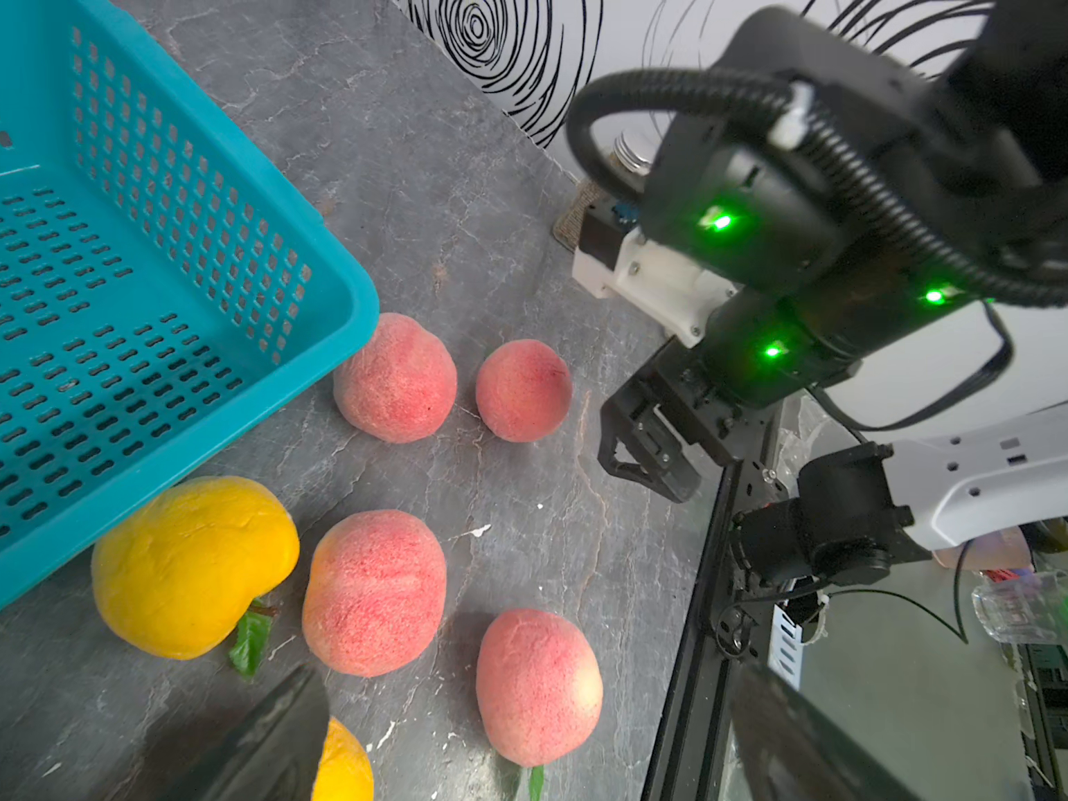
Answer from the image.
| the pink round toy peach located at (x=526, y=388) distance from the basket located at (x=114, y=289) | 26cm |
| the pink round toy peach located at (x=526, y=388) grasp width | 7cm |
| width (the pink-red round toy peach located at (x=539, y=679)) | 7cm |
